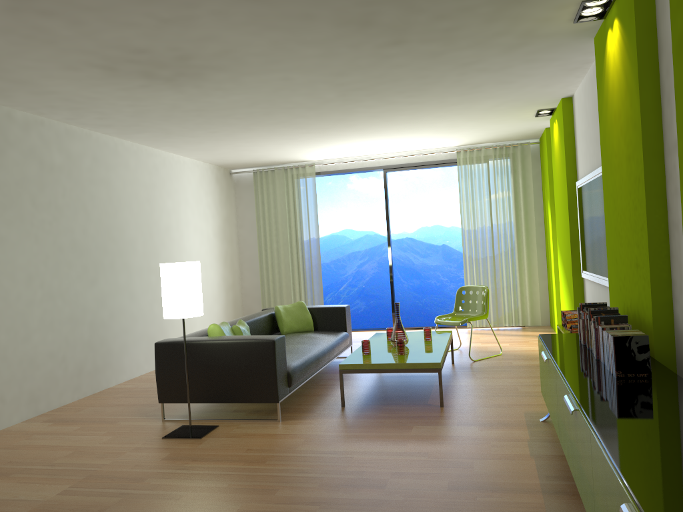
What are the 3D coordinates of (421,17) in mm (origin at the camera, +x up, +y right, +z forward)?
(1448, 487, 3581)

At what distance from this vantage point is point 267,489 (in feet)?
10.4

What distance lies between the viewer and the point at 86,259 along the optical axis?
19.1ft

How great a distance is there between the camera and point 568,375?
2.86 meters

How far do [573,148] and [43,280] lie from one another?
5168 mm

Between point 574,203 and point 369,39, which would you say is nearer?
point 369,39

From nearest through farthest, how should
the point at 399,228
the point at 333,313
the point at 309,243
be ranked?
the point at 333,313 < the point at 309,243 < the point at 399,228

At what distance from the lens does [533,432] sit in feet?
12.6

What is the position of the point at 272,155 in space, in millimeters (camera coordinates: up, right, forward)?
(1401, -957, 8201)

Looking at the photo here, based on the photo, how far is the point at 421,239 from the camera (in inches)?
588

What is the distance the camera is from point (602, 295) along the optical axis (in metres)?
4.97

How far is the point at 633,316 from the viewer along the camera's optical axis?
11.5 feet

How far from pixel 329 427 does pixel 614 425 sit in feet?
8.07

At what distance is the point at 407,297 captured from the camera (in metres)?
15.0

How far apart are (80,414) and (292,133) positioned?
368 cm

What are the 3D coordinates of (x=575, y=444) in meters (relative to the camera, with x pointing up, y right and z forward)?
(-0.80, 0.99, 2.50)

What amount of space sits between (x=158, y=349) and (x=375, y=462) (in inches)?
81.5

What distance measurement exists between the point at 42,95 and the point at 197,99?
3.97 feet

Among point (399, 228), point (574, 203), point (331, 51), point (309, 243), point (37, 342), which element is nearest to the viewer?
point (331, 51)

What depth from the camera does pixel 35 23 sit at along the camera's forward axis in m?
3.31

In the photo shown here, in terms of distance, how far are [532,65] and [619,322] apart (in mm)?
2438

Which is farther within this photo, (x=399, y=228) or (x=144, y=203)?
(x=399, y=228)

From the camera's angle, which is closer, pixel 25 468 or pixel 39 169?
pixel 25 468
